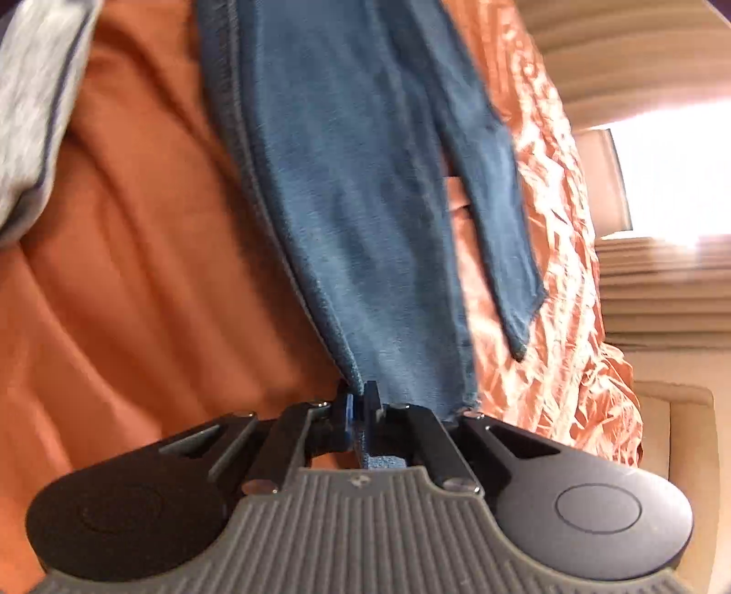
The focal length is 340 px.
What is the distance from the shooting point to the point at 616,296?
1.491 metres

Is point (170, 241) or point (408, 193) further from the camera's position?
point (408, 193)

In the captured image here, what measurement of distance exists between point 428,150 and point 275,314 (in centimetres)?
16.6

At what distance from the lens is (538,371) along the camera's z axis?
1.368ft

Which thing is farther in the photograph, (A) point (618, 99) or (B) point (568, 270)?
(A) point (618, 99)

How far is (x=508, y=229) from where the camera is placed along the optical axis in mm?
383

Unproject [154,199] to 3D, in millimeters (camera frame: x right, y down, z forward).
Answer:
(-85, -43, 115)

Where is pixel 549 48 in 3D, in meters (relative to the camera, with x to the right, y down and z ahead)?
(0.910, -1.257, 1.114)

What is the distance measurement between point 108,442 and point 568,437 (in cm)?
75.7

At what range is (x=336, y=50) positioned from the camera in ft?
0.543

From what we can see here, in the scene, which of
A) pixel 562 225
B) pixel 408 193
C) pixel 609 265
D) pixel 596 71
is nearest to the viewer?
pixel 408 193

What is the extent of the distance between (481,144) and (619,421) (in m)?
0.783

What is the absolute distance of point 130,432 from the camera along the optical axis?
0.345 ft

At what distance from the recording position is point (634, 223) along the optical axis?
143.2 cm

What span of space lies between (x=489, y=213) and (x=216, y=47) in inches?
11.81

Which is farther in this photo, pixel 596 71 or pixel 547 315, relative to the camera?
pixel 596 71

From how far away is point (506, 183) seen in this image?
38.4 centimetres

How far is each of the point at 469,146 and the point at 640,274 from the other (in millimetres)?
1677

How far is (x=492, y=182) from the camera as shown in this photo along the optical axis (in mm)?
344

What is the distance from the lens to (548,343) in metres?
0.459

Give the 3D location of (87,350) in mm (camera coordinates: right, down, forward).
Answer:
(-106, 17, 98)

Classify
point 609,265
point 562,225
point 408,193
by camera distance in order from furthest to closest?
point 609,265, point 562,225, point 408,193

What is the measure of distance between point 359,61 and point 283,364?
0.621 ft
